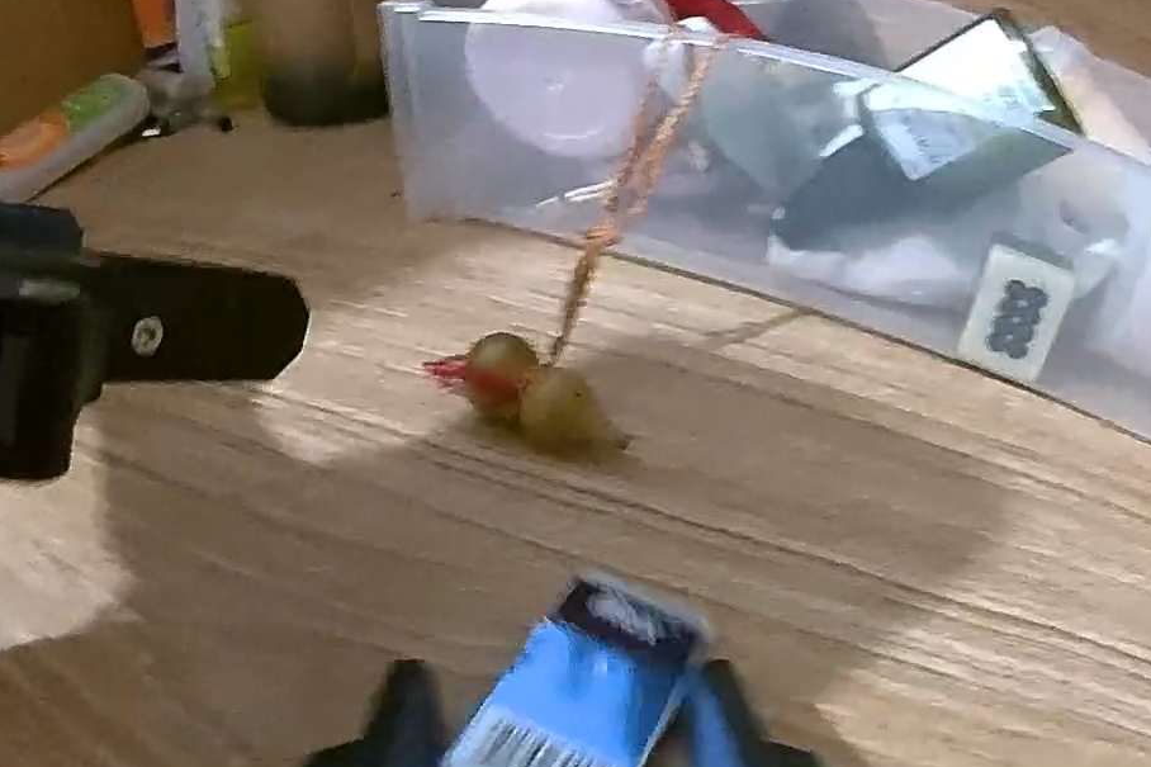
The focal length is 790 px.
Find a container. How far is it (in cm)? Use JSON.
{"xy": [1098, 275], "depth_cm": 15.3}
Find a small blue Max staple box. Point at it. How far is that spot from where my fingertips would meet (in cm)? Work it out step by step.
Where the fingertips would meet: at (562, 708), depth ~ 12.9 cm
Small blue Max staple box: at (555, 744), depth ~ 11.5 cm
Ahead = object depth - fingertip depth = 11.5 - 12.9 = -1.4 cm
Right of the fingertips ~ -0.1 cm
Down from the fingertips ~ 0.2 cm
Distance = sqrt(ahead**2 + right**2 + down**2) = sqrt((-1.4)**2 + (-0.1)**2 + 0.2**2) = 1.4 cm
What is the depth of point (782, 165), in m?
0.182
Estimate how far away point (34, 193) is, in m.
0.305
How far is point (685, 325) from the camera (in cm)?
20.6
